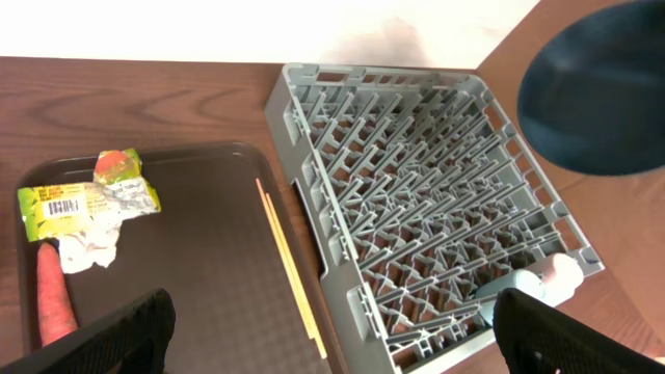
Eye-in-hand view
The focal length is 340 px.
> Which is further into the scene, the point at (x=261, y=121) or the point at (x=79, y=188)? Answer in a sentence.
Of the point at (x=261, y=121) and the point at (x=79, y=188), the one sitting further away is the point at (x=261, y=121).
> Estimate the distance from the camera to the point at (x=413, y=58). A rough figure will do. Answer in a sentence.
Measured from the camera, the point at (x=413, y=58) is 83 cm away.
> I'd like the distance from the camera to the point at (x=606, y=128). A rough figure will do. Answer in a sentence.
In this image, the depth of the point at (x=606, y=128) is roughly 41 cm.
